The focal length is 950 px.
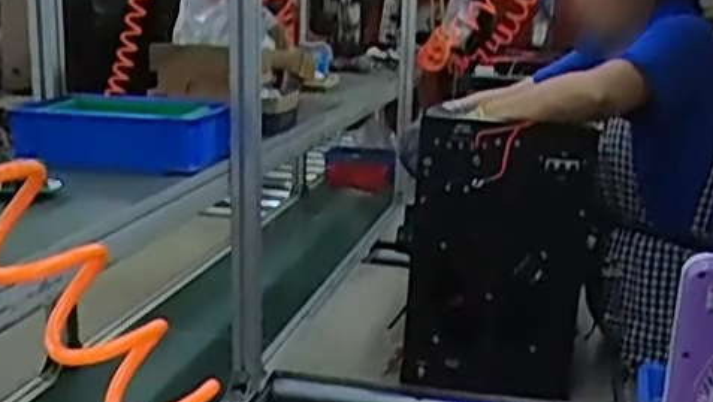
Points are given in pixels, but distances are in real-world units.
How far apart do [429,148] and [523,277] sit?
24.3 cm

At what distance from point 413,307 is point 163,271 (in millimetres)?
531

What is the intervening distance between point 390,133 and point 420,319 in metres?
1.180

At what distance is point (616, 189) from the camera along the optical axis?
1459 mm

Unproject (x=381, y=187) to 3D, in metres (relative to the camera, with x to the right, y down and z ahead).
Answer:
(0.068, -0.036, 2.546)

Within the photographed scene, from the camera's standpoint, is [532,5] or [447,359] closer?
[447,359]

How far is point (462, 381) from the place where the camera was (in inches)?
57.99

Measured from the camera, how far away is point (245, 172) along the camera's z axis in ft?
4.602

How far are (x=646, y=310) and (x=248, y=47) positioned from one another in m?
0.745

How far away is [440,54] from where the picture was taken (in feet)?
7.716

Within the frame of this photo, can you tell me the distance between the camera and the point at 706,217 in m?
1.443

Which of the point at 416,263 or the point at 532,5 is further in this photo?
the point at 532,5

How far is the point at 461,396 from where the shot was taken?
4.883 feet

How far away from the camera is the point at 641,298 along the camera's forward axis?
4.926 feet

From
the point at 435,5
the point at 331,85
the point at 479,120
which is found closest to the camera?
the point at 479,120

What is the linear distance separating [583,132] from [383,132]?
1333mm

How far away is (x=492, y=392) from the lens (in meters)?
1.484

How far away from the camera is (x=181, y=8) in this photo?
1763 mm

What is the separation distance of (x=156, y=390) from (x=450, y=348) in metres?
0.467

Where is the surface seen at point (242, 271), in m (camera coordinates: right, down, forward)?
(-0.174, 0.108, 1.452)

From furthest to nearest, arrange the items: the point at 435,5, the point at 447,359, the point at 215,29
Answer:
1. the point at 435,5
2. the point at 215,29
3. the point at 447,359

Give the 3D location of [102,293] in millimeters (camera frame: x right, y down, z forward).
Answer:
(-480, 175, 1795)

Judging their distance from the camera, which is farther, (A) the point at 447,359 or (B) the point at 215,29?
(B) the point at 215,29
